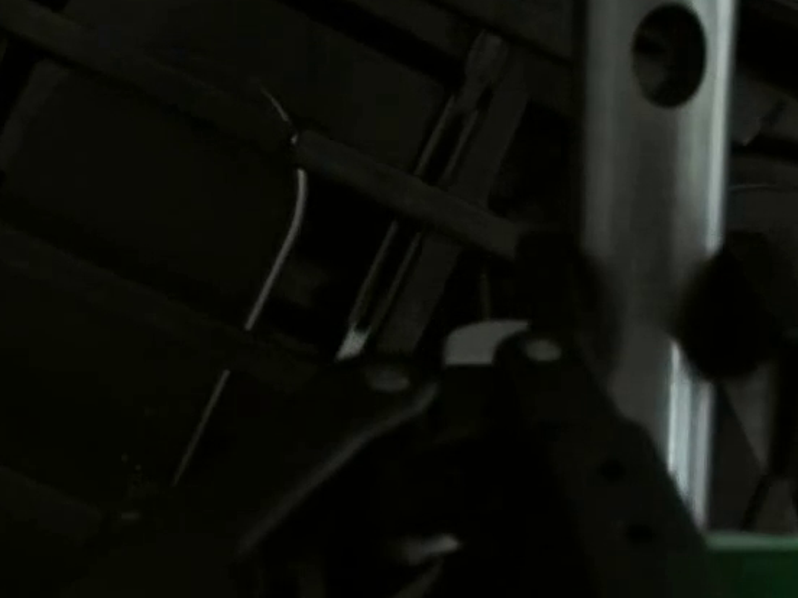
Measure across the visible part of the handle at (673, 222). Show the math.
Real span ≈ 2.2 cm
Edges: (581, 218), (725, 225)
Span in pixels = √((725 − 581)² + (225 − 218)²) = 144 px
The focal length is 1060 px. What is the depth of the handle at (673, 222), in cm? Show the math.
Distance = focal length × real span ÷ span in pixels = 1060 × 2.2 ÷ 144 = 16.2 cm
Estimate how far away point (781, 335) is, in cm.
14.0
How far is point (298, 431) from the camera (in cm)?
11.0
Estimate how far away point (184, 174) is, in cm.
29.1
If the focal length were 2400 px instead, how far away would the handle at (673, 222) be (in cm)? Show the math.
Distance = focal length × real span ÷ span in pixels = 2400 × 2.2 ÷ 144 = 36.7 cm
